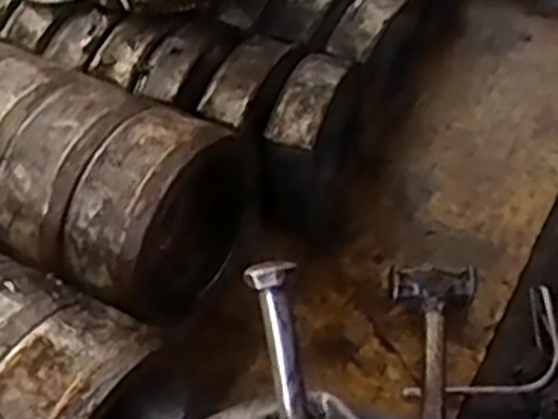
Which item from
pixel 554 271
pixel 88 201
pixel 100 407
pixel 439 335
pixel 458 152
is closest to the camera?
pixel 100 407

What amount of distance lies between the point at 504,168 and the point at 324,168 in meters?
0.291

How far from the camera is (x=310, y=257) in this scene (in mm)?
1021

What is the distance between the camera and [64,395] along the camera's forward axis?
66.5 centimetres

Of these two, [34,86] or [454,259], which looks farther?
[454,259]

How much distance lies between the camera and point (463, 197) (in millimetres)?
1088

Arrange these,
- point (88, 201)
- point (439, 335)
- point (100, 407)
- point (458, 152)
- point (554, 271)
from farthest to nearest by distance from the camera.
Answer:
point (458, 152) > point (554, 271) > point (439, 335) > point (88, 201) > point (100, 407)

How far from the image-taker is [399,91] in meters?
1.165

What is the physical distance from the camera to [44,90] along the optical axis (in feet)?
2.924

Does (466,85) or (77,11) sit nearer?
(77,11)

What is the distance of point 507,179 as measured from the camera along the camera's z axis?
112.1cm

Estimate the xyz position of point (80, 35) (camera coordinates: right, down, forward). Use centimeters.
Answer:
(-24.0, -21.1, 104.2)

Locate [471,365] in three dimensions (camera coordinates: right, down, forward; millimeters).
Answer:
(207, 168, 927)

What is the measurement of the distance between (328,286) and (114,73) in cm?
35.6

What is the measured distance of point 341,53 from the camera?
1.020 m

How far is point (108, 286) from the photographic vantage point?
0.834 m

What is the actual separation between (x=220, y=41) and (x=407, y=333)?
430 millimetres

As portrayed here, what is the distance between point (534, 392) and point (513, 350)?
0.056m

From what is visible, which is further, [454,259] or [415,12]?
[415,12]

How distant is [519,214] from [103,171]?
53.1cm

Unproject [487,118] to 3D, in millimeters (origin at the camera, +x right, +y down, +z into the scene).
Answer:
(290, -126, 1191)

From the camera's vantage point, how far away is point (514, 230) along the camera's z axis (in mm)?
1053

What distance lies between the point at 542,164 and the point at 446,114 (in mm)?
150
